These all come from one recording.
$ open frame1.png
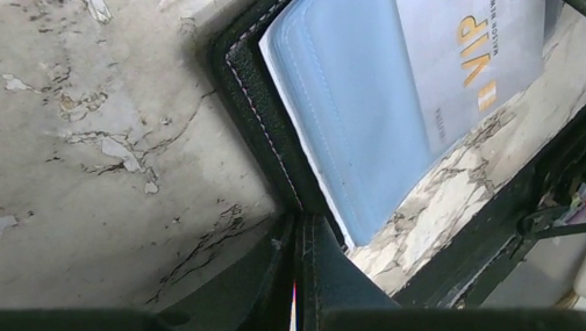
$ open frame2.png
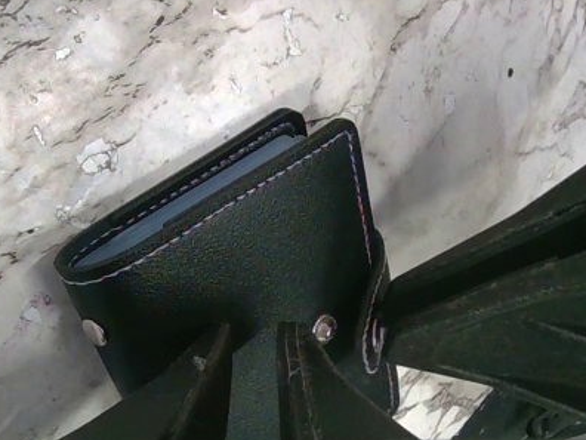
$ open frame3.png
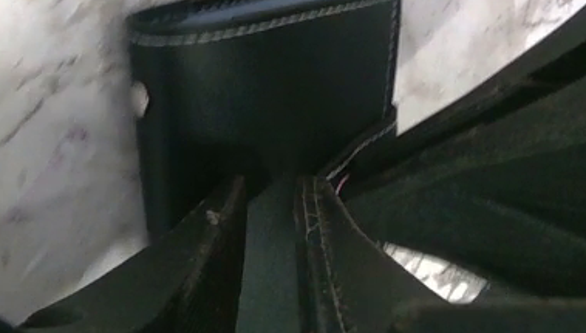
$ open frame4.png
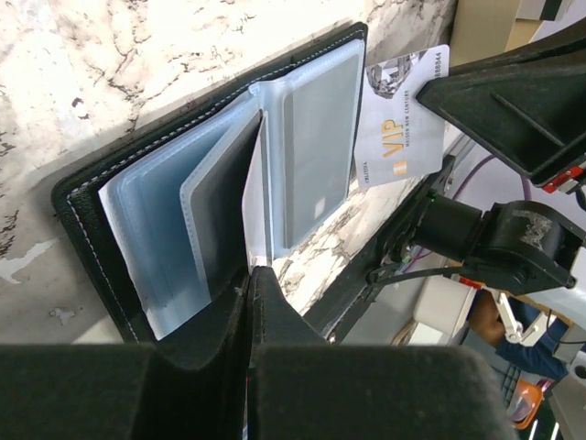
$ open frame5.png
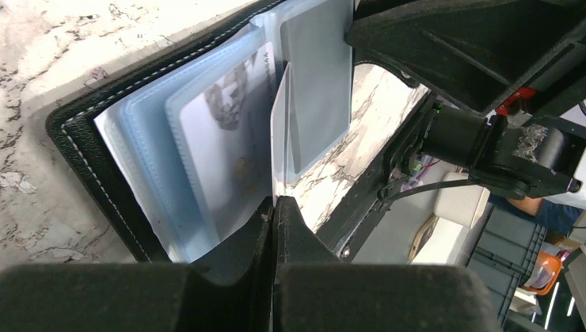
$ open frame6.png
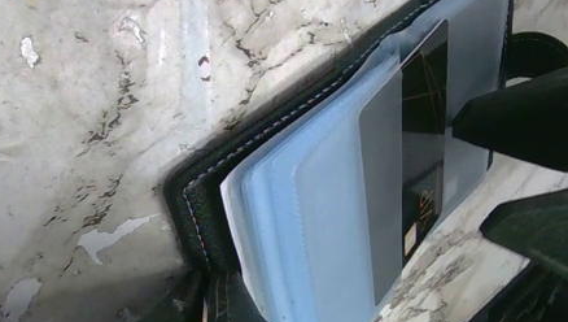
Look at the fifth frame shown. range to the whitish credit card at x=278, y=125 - 6 inches
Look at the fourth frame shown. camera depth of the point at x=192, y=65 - 5 inches
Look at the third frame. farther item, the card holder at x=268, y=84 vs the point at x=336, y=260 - The card holder at x=268, y=84
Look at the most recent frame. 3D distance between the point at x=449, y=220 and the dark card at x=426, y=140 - 3 inches
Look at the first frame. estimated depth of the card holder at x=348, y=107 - 5 inches
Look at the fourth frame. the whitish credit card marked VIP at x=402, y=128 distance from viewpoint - 9 inches
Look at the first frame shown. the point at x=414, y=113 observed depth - 6 inches
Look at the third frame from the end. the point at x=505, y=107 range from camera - 9 inches
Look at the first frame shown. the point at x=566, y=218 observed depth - 16 inches
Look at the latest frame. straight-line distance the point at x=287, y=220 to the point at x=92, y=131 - 2 inches
